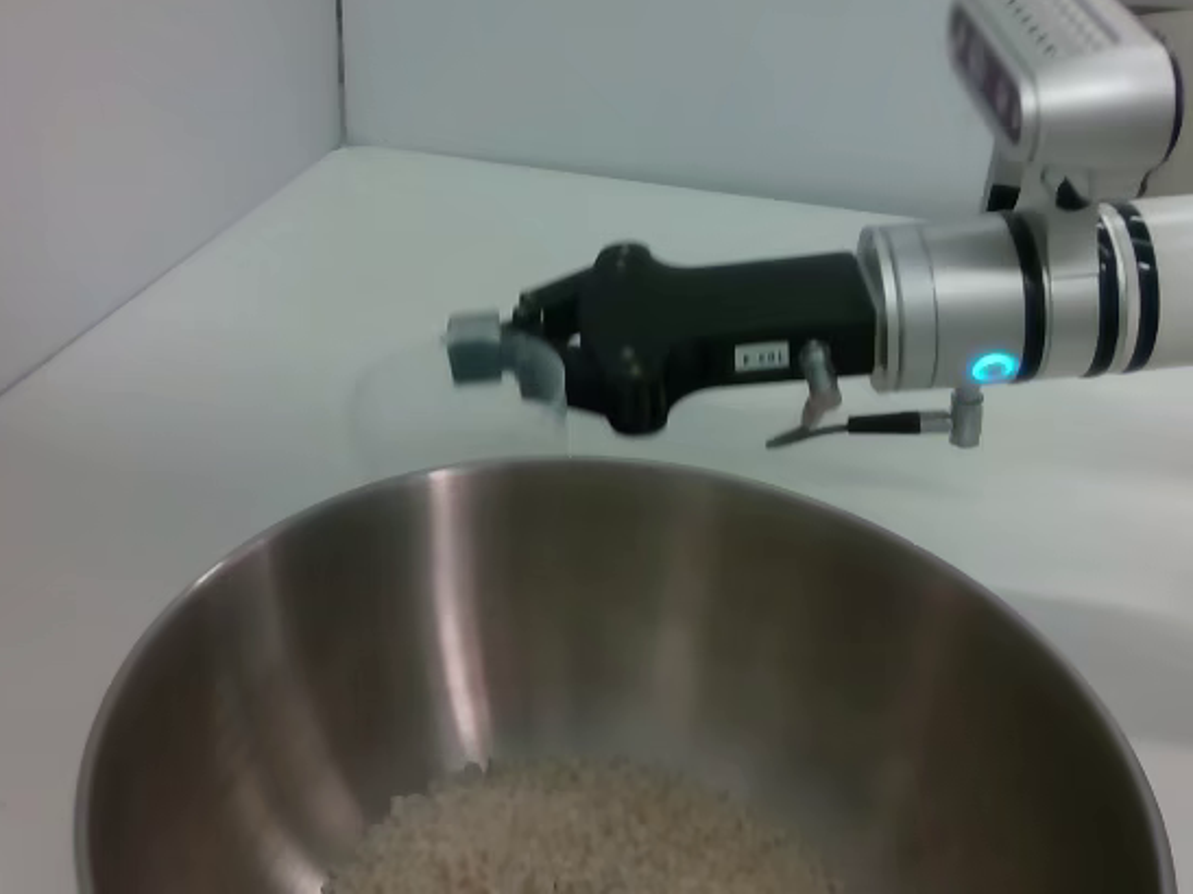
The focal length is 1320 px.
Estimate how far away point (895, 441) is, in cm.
56.0
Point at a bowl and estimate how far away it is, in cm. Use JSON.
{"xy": [725, 631], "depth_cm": 38.1}
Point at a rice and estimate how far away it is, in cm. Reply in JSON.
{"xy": [555, 827], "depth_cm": 36.9}
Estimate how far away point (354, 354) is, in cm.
61.6
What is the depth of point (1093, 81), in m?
0.35
